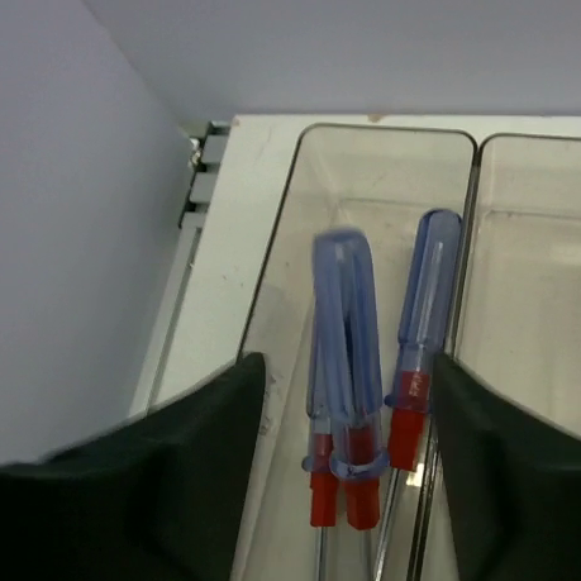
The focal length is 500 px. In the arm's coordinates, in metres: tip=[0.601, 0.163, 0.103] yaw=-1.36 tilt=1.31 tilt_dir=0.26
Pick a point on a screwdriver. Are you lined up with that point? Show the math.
Screwdriver: pixel (431, 279)
Where the gripper would land if it went straight down: (384, 422)
Offset right in the image ≈ 0.025 m
Offset up in the image ≈ 0.051 m
Image right, in the arm's axes = (cos(yaw), sin(yaw)) = (cos(-1.36), sin(-1.36)) = (0.209, -0.978)
Image up, in the arm's axes = (-sin(yaw), cos(yaw)) = (0.978, 0.209)
Move = offset right * image right + offset up * image up = 0.025 * (0.209, -0.978) + 0.051 * (0.978, 0.209) = (0.055, -0.014) m
Goal = tip + move = (0.601, 0.163) + (0.055, -0.014) = (0.656, 0.149) m
Distance to move = sqrt(0.055^2 + (-0.014)^2) = 0.057 m
Lined up (within 0.02 m)? 0.057 >= 0.02, so no
